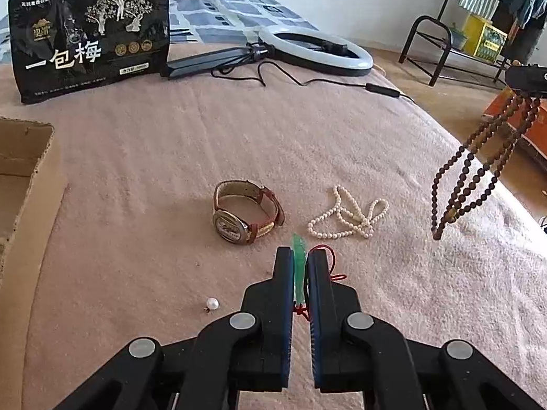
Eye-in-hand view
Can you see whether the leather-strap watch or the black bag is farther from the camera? the black bag
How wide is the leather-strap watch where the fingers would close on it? 58 millimetres
